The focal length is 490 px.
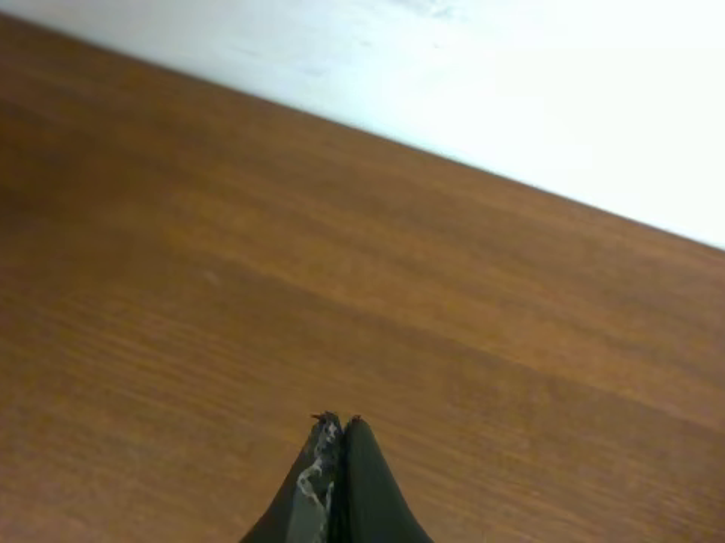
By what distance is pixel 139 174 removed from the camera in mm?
370

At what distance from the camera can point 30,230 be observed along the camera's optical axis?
0.339 m

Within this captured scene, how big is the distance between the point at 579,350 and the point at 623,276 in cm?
7.8

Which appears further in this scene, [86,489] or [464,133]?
[464,133]

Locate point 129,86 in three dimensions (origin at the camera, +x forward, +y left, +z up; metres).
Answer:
(0.405, 0.196, 0.155)

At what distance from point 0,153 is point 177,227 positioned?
151mm

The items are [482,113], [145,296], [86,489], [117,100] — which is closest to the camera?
[86,489]

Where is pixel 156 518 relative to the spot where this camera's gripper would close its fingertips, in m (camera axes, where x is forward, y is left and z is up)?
(0.179, 0.114, -0.106)

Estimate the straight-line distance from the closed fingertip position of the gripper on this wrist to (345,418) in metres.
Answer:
0.225

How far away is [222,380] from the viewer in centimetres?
31.2

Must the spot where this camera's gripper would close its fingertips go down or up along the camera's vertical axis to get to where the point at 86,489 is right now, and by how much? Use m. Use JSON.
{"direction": "down", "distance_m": 0.091}

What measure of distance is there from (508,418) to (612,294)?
0.439ft

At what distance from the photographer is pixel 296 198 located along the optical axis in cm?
37.8

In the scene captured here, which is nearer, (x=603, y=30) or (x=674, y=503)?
(x=603, y=30)

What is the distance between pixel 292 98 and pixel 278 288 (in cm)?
16.9

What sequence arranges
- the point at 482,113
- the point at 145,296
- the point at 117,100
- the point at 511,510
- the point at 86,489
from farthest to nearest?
the point at 117,100
the point at 482,113
the point at 145,296
the point at 511,510
the point at 86,489

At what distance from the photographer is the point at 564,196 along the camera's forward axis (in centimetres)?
41.2

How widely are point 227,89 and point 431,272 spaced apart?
0.767ft

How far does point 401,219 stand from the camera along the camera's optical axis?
0.382m

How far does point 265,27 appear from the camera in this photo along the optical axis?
0.354m

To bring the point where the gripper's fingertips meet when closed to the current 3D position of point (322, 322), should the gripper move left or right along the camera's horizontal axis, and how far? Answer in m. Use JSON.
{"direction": "left", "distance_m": 0.024}

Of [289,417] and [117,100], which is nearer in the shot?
[289,417]

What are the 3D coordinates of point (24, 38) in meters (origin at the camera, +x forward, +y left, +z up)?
(0.413, 0.292, 0.202)

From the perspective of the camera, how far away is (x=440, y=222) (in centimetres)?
38.5

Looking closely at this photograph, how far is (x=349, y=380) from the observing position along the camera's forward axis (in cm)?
32.3

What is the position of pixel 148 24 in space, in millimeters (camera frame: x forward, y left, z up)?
(384, 170, 197)

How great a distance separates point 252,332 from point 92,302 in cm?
10.9
